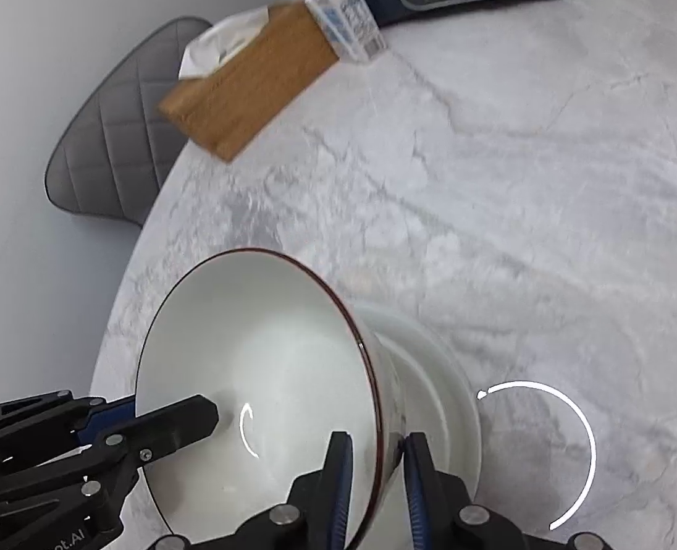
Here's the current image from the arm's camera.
<question>i need the depth for the point at column 556, row 293
Roughly is fine.</question>
<answer>~21 centimetres</answer>
<question>What's the depth of the point at column 443, row 185 in this frame? Roughly is fine.</question>
<answer>~28 centimetres</answer>
<question>From where this photo was taken, how far away is the point at column 160, row 527? Roughly is fine.</question>
<answer>~26 centimetres</answer>
<question>Is the point at column 576, row 546 or the point at column 404, row 24 the nearer one?</question>
<answer>the point at column 576, row 546</answer>
<question>please estimate depth for the point at column 433, row 63
Roughly is fine.</question>
<answer>~36 centimetres</answer>
